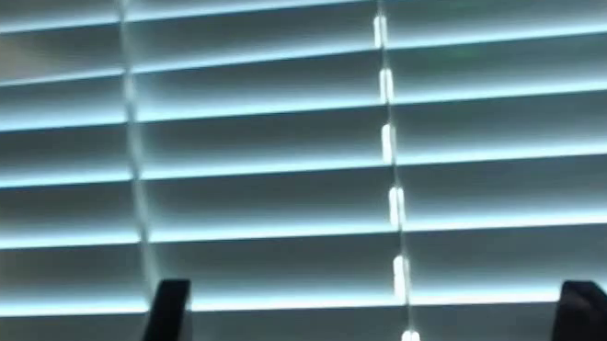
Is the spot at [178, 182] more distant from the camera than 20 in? no
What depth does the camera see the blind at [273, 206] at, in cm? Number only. 23.5
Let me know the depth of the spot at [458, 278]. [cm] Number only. 21.8
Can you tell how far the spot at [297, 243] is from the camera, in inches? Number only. 8.9
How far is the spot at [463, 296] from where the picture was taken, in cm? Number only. 21.5
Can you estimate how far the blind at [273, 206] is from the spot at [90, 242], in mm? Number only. 66
